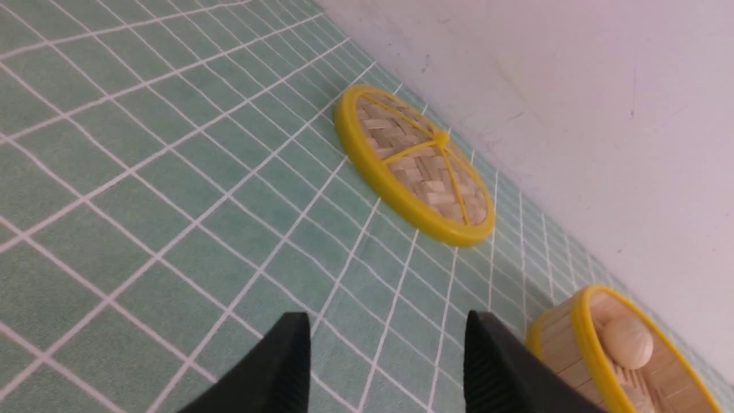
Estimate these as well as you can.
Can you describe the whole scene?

Two dark gripper fingers reach in from the bottom edge over a green surface marked with pale grid lines. A round woven piece with a yellow rim and a small yellow knob lies on the surface, and a yellow-rimmed container with pale rounded items inside sits at the lower right. A plain pale area fills the upper right.

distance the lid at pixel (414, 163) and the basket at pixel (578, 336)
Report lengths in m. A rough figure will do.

0.22

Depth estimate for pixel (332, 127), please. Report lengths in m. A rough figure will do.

0.50

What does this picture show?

A gripper above a green surface with a grid of pale lines, with a round woven lid trimmed in yellow and an open yellow-rimmed basket nearby.

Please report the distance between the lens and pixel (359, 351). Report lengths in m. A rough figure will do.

0.31

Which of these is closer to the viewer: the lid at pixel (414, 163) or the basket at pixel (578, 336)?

basket

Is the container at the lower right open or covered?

Open

